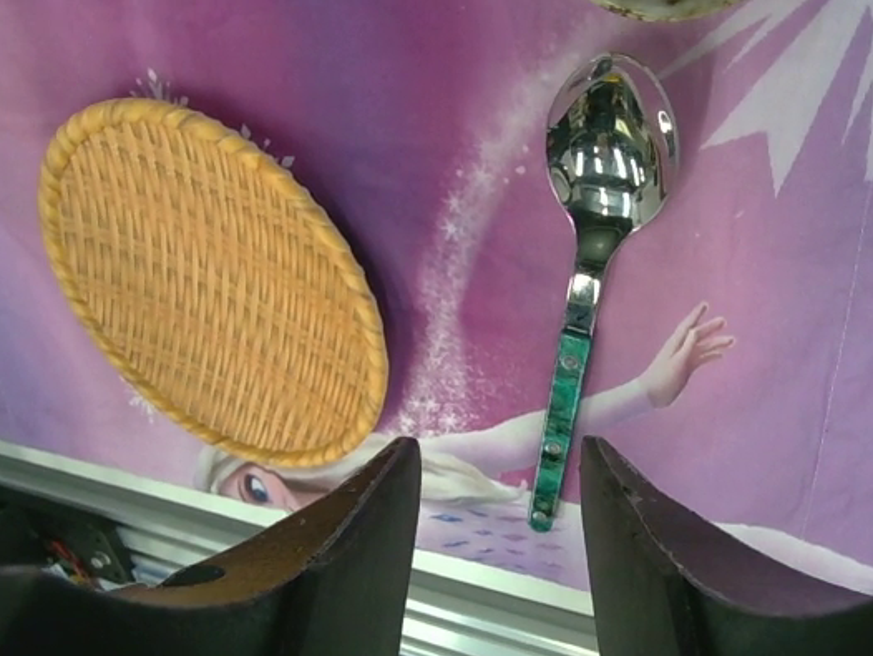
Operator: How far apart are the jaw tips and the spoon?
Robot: About 91 millimeters from the spoon.
